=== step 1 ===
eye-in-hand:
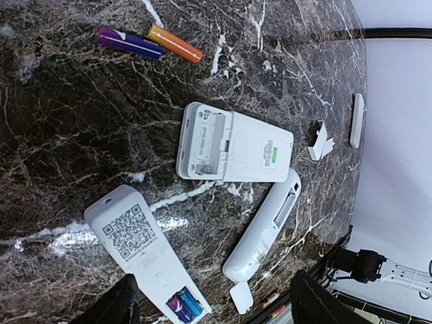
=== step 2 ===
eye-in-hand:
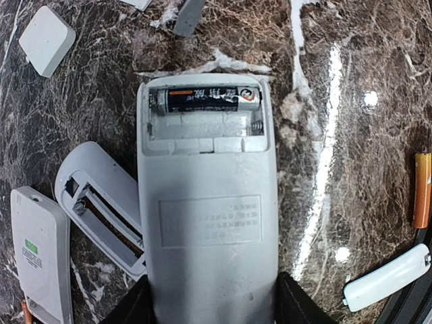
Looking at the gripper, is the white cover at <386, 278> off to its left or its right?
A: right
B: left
A

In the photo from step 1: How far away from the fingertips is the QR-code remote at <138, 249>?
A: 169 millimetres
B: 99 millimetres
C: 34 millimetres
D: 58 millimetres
D

